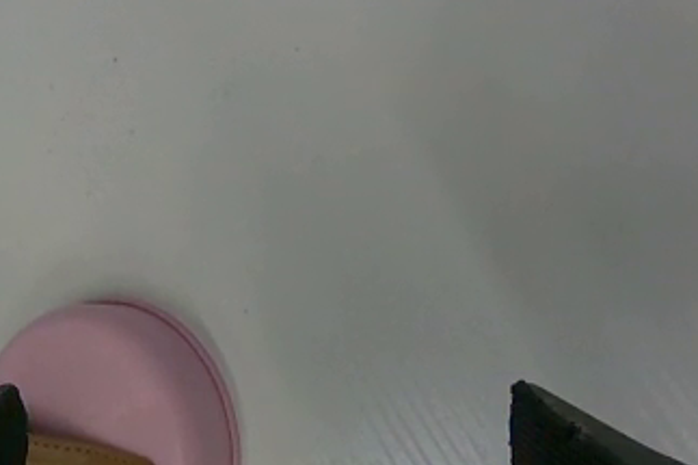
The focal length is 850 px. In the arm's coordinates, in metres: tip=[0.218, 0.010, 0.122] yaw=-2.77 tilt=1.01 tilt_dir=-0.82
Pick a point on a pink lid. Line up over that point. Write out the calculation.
Pink lid: pixel (106, 370)
Spot straight below the gripper: (457, 368)
Gap right in the picture ≈ -0.110 m
Gap up in the picture ≈ -0.002 m
Picture right, in the arm's axes = (cos(yaw), sin(yaw)) = (cos(-2.77), sin(-2.77)) = (-0.932, -0.363)
Picture up, in the arm's axes = (-sin(yaw), cos(yaw)) = (0.363, -0.932)
Move = gap right × picture right + gap up × picture up = -0.110 × (-0.932, -0.363) + (-0.002) × (0.363, -0.932) = (0.102, 0.042) m
Goal = tip + move = (0.218, 0.010) + (0.102, 0.042) = (0.320, 0.052) m
Distance to move = √(0.102² + 0.042²) = 0.110 m
Lined up already (within 0.02 m)? 0.110 ≥ 0.02, so no
